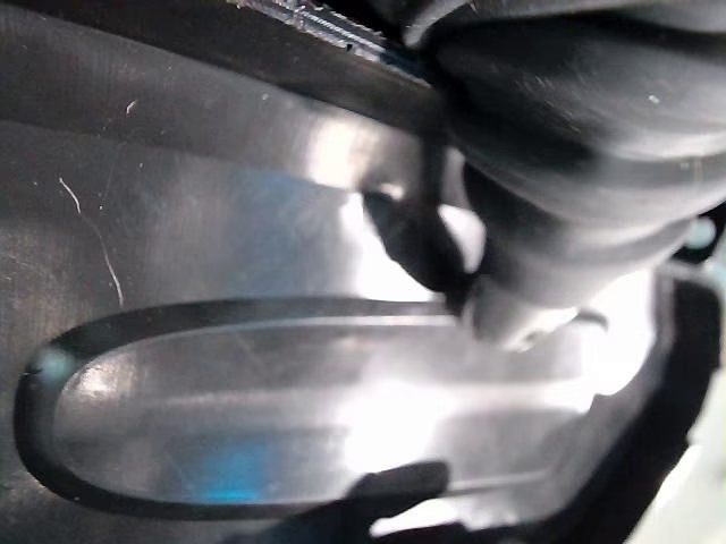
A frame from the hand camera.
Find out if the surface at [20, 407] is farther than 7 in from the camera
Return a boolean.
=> false
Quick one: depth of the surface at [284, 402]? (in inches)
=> 4.1 in
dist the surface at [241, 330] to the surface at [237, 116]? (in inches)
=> 2.2 in
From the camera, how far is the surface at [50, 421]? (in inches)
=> 3.3 in
